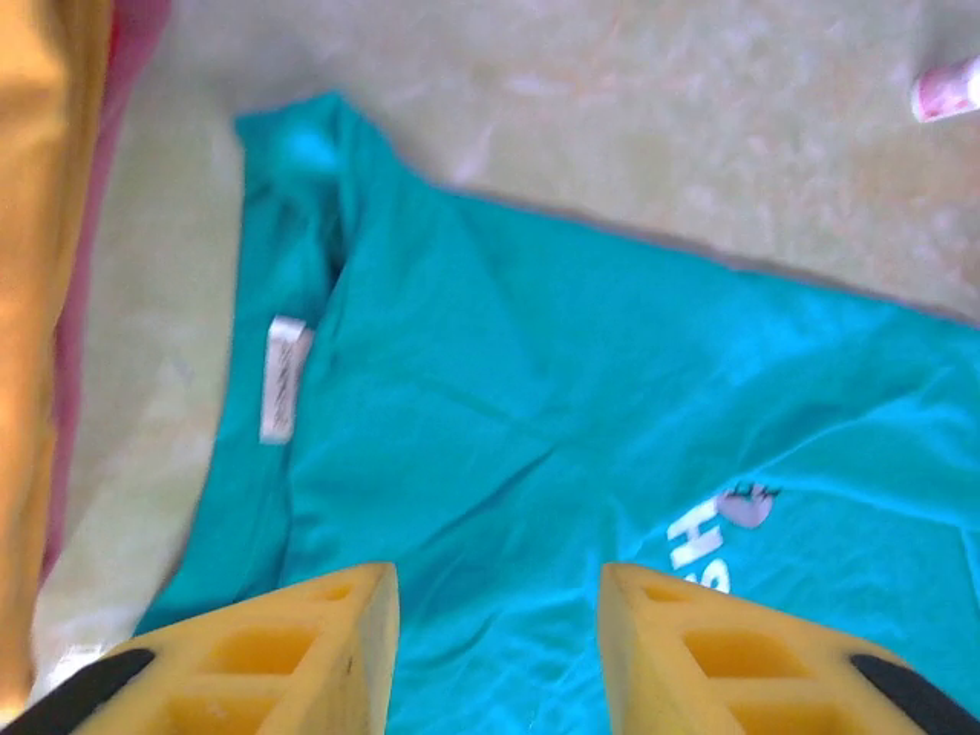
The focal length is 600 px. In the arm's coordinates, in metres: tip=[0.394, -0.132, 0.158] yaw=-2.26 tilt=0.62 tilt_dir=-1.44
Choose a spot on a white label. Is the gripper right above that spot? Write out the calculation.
White label: pixel (277, 380)
Going straight down, the gripper lands at: (333, 422)
Offset right in the picture ≈ -0.018 m
Offset up in the picture ≈ 0.016 m
Picture right, in the arm's axes = (cos(yaw), sin(yaw)) = (cos(-2.26), sin(-2.26)) = (-0.636, -0.772)
Picture up, in the arm's axes = (-sin(yaw), cos(yaw)) = (0.772, -0.636)
Move = offset right × picture right + offset up × picture up = -0.018 × (-0.636, -0.772) + 0.016 × (0.772, -0.636) = (0.024, 0.004) m
Goal = tip + move = (0.394, -0.132) + (0.024, 0.004) = (0.418, -0.128) m
Distance to move = √(0.024² + 0.004²) = 0.024 m
Lined up (within 0.02 m)? 0.024 ≥ 0.02, so no
